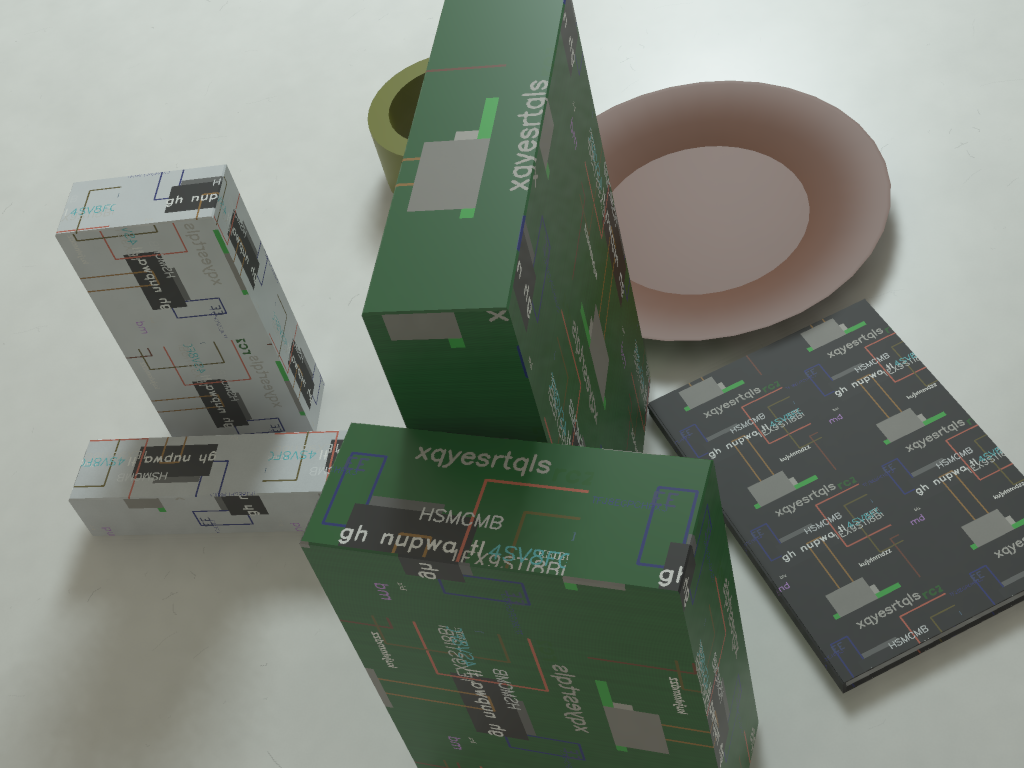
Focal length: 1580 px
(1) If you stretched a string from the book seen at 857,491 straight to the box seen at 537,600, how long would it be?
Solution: Roughly 27.1 cm
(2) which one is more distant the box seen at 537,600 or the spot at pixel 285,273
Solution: The spot at pixel 285,273
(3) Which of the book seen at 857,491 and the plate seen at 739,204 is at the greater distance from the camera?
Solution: The plate
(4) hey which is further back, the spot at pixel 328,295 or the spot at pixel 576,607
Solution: The spot at pixel 328,295
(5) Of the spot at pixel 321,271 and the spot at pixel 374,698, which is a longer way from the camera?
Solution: The spot at pixel 321,271
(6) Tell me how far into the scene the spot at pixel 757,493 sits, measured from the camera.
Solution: Roughly 80.8 cm
